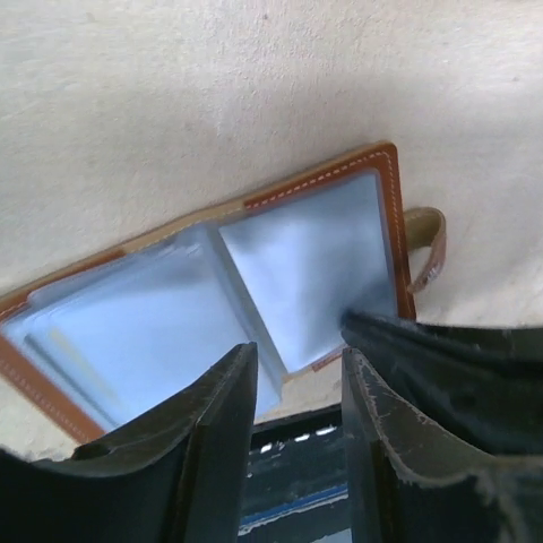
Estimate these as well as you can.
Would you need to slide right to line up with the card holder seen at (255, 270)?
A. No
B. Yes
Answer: A.
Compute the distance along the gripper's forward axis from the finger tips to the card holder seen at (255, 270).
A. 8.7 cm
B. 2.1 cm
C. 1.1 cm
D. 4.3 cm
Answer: D.
